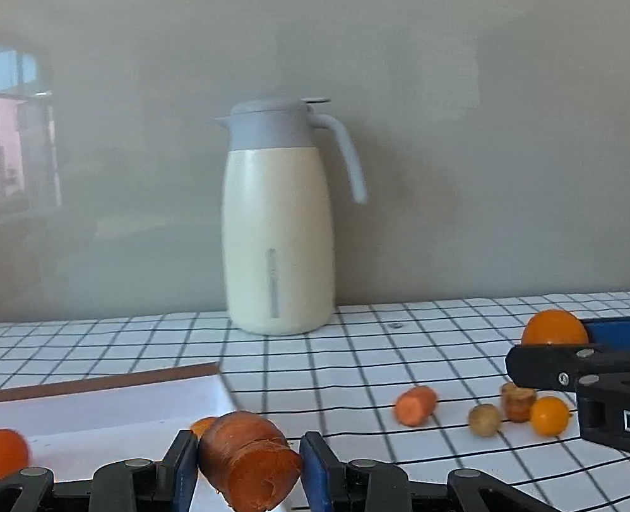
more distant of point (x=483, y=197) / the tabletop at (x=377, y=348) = Point (x=483, y=197)
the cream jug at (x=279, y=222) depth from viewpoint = 51.4cm
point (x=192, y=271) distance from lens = 63.4cm
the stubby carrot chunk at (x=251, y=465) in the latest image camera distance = 12.3cm
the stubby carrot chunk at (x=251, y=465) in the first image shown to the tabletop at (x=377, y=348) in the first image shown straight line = 39.4cm
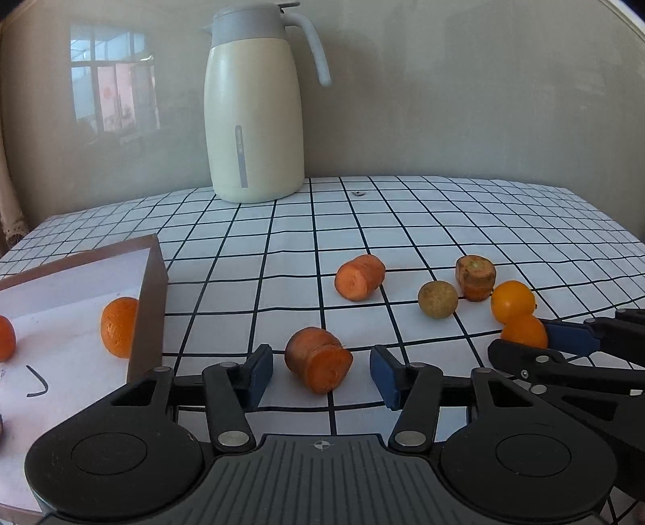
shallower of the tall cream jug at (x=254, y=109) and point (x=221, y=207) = The tall cream jug at (x=254, y=109)
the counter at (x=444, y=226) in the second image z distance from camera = 31.2cm
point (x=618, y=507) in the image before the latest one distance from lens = 23.5cm
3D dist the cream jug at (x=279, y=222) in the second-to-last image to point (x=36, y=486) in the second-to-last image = 44.8cm
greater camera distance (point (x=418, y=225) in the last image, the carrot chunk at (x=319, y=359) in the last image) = Point (x=418, y=225) in the last image
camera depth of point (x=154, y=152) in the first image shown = 60.3cm
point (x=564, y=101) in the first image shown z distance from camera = 63.8cm
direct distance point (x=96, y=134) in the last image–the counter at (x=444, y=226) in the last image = 58.4cm
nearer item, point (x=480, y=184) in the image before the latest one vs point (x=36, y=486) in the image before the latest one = Point (x=36, y=486) in the image before the latest one
